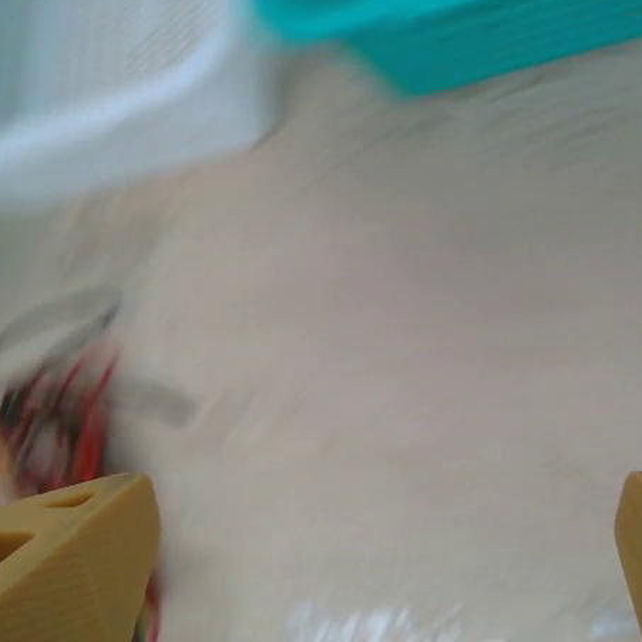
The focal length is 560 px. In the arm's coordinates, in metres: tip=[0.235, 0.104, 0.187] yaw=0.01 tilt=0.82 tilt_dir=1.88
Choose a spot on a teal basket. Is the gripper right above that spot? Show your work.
Teal basket: at (419, 43)
Spot straight below the gripper: (508, 483)
Offset right in the picture ≈ -0.019 m
Offset up in the picture ≈ 0.188 m
Picture right, in the arm's axes = (cos(yaw), sin(yaw)) = (cos(0.01), sin(0.01)) = (1.000, 0.010)
Picture up, in the arm's axes = (-sin(yaw), cos(yaw)) = (-0.010, 1.000)
Move = offset right × picture right + offset up × picture up = -0.019 × (1.000, 0.010) + 0.188 × (-0.010, 1.000) = (-0.021, 0.188) m
New position = tip + move = (0.235, 0.104) + (-0.021, 0.188) = (0.214, 0.292) m
Length of the move = √((-0.021)² + 0.188²) = 0.189 m
Lined up (within 0.02 m)? 0.189 ≥ 0.02, so no
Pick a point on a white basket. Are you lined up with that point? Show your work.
White basket: at (87, 73)
Spot straight below the gripper: (508, 483)
Offset right in the picture ≈ -0.281 m
Offset up in the picture ≈ 0.281 m
Picture right, in the arm's axes = (cos(yaw), sin(yaw)) = (cos(0.01), sin(0.01)) = (1.000, 0.010)
Picture up, in the arm's axes = (-sin(yaw), cos(yaw)) = (-0.010, 1.000)
Move = offset right × picture right + offset up × picture up = -0.281 × (1.000, 0.010) + 0.281 × (-0.010, 1.000) = (-0.284, 0.278) m
New position = tip + move = (0.235, 0.104) + (-0.284, 0.278) = (-0.049, 0.382) m
Length of the move = √((-0.284)² + 0.278²) = 0.397 m
Lined up (within 0.02 m)? 0.397 ≥ 0.02, so no
